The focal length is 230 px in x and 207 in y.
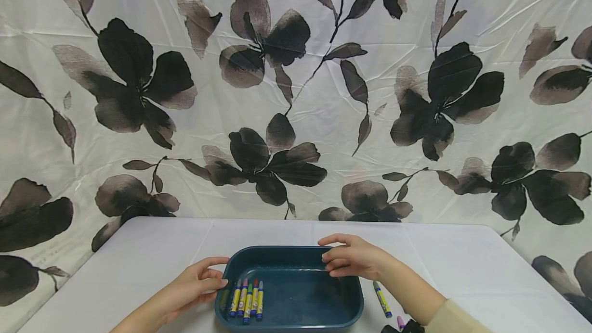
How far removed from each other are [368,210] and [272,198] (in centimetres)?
26.2

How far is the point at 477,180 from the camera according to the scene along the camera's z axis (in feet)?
1.860

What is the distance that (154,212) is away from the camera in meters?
0.656

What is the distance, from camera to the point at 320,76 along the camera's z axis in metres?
0.441

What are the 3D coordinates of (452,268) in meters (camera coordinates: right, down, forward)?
(0.350, 0.255, 0.509)

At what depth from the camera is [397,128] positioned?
19.69 inches

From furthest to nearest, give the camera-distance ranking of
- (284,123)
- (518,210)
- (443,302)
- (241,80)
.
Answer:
1. (518,210)
2. (284,123)
3. (241,80)
4. (443,302)

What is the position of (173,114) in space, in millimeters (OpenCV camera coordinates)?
(-256, -123, 506)

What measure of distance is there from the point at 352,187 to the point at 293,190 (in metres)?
0.152

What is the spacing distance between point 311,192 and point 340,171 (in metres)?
0.098

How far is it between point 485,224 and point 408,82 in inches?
20.47

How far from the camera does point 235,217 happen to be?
2.127 feet

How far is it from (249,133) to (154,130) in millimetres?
208

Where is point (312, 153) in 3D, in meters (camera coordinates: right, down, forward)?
(0.038, -0.033, 0.535)

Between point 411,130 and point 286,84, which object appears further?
point 411,130

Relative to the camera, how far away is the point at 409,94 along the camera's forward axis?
46.4cm

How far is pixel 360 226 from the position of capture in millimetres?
629

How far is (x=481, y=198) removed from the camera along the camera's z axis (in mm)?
596

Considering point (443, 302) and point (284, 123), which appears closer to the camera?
point (443, 302)

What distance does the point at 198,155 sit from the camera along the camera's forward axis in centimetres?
55.3

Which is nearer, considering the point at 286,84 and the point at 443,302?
the point at 443,302

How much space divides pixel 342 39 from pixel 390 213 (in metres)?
0.490

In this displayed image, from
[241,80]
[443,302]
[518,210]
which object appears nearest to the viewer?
[443,302]
